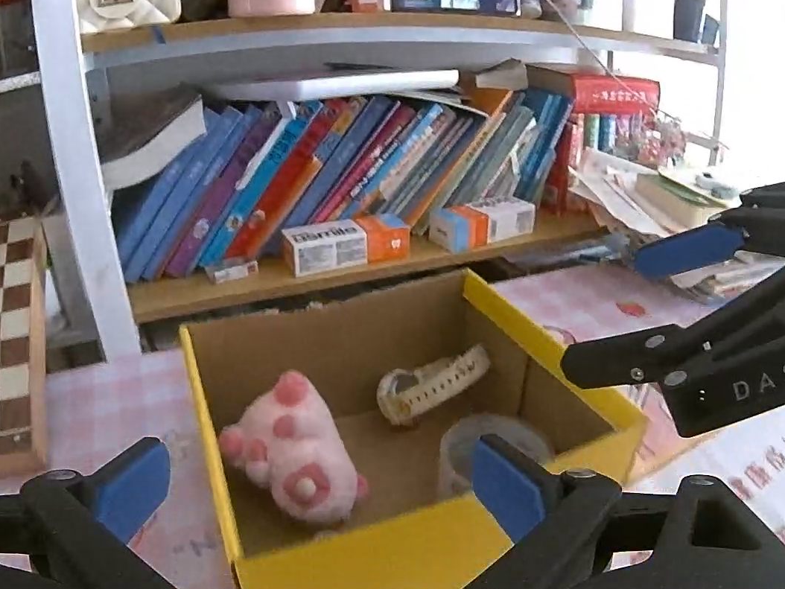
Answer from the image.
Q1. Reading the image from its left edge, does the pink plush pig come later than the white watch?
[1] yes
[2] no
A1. [2]

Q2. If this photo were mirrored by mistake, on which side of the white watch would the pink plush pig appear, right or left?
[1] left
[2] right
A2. [2]

